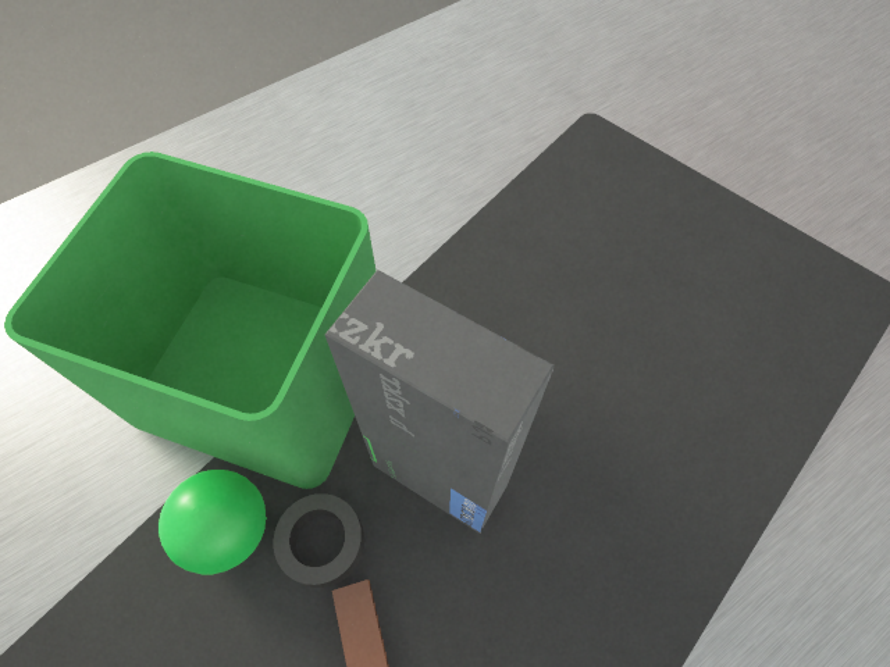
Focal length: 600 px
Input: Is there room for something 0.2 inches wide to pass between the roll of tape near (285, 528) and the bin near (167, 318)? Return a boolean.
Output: True
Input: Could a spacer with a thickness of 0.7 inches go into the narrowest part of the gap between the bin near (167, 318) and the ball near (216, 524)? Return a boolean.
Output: False
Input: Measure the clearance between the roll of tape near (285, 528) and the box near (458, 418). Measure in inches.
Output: 1.2
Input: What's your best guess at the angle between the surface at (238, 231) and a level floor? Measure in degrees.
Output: 90
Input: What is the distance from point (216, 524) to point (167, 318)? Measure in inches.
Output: 6.3
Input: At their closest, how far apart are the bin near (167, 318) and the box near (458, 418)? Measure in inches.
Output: 1.0
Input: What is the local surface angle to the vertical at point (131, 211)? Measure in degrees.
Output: 0
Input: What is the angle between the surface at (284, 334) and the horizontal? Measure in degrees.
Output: 0
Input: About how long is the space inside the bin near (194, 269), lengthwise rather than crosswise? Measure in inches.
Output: 5.5
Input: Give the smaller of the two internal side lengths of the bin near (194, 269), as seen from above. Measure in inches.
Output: 4.7
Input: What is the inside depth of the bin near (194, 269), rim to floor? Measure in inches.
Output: 4.9
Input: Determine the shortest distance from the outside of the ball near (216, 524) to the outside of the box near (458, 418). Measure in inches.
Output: 2.6
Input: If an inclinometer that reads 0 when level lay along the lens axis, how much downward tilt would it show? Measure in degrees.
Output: 62
